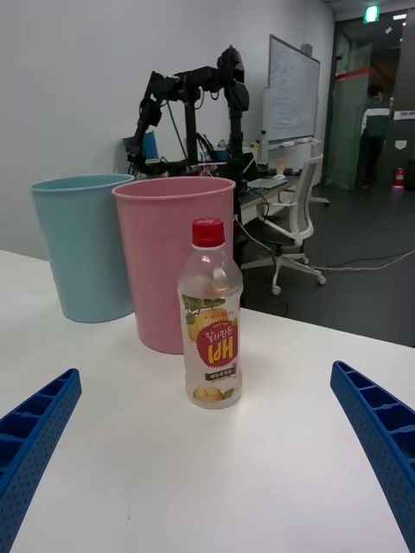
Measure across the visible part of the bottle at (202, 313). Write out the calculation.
Real span ≈ 5.9 cm
Edges: (181, 313), (239, 313)
Span in pixels = 239 - 181 = 58 px
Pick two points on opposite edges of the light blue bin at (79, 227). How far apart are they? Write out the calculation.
Real span ≈ 26.3 cm
Edges: (82, 175), (82, 321)
Span in pixels = 321 - 175 = 146 px
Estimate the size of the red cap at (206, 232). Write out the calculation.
Real span ≈ 2.8 cm
Edges: (193, 232), (223, 232)
Span in pixels = 223 - 193 = 30 px
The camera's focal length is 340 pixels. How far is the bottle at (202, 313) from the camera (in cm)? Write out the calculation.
Distance = focal length * real span / span in pixels = 340 * 5.9 / 58 = 34.6 cm
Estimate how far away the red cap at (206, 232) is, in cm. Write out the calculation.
Distance = focal length * real span / span in pixels = 340 * 2.8 / 30 = 31.7 cm
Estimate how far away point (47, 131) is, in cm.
162.6
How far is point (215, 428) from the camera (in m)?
0.356
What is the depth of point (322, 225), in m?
3.933
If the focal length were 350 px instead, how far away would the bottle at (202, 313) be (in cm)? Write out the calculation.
Distance = focal length * real span / span in pixels = 350 * 5.9 / 58 = 35.6 cm
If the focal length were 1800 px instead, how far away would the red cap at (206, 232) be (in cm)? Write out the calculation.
Distance = focal length * real span / span in pixels = 1800 * 2.8 / 30 = 168.0 cm
